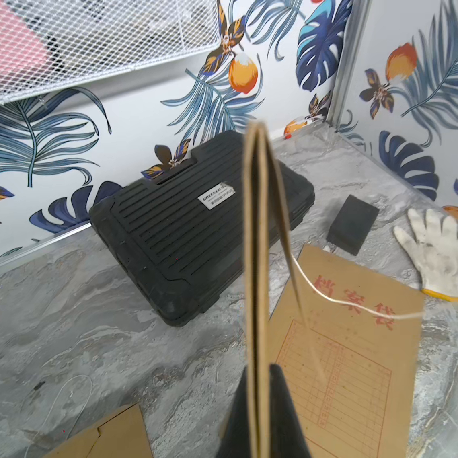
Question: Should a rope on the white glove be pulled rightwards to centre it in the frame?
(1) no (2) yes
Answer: (1) no

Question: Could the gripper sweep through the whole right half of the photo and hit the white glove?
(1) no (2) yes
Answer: (2) yes

